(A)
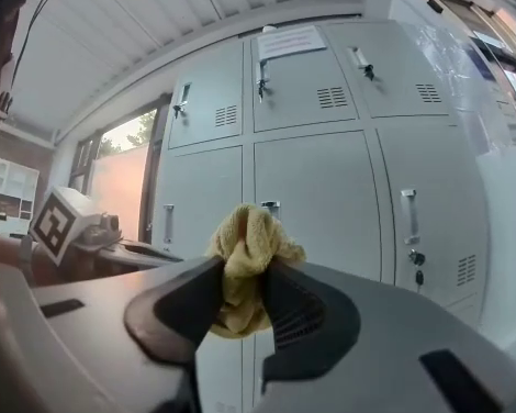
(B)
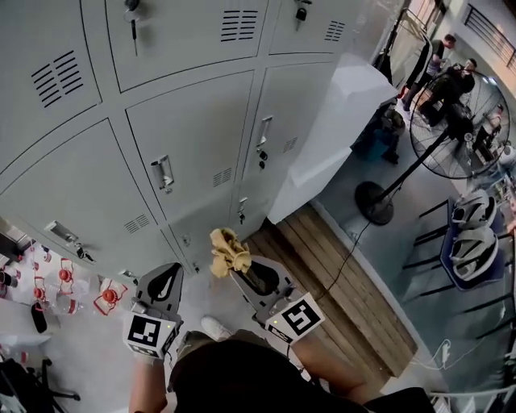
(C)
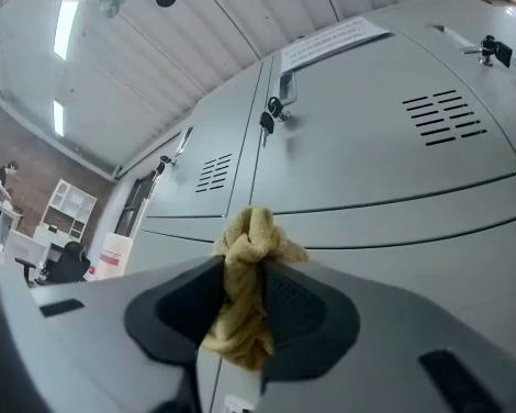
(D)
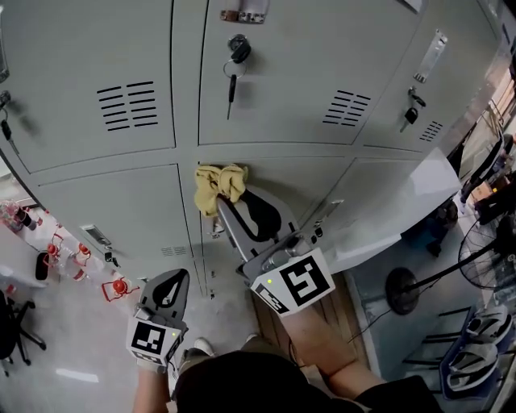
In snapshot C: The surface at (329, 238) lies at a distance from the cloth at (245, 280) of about 8 cm.
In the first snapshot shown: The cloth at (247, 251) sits 8 cm from the camera.
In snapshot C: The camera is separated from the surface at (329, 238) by 13 cm.
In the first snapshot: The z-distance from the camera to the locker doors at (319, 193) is 34 cm.
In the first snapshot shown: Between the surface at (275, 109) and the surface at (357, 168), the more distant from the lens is the surface at (275, 109).
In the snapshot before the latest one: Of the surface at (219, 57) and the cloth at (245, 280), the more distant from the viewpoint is the surface at (219, 57).
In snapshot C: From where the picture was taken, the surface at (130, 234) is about 235 cm away.
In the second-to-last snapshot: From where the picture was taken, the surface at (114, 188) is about 325 cm away.
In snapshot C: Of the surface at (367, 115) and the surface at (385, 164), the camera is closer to the surface at (385, 164).
